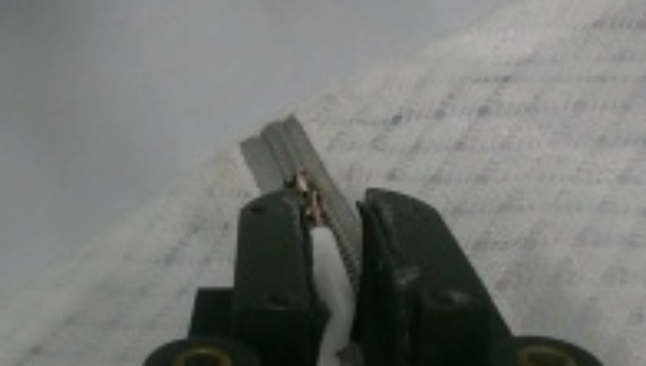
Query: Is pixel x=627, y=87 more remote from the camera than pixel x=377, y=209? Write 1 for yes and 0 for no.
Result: 1
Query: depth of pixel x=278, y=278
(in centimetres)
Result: Around 7.9 centimetres
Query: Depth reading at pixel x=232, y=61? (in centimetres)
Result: Around 15.2 centimetres
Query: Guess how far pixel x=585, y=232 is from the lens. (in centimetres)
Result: Around 12.0 centimetres
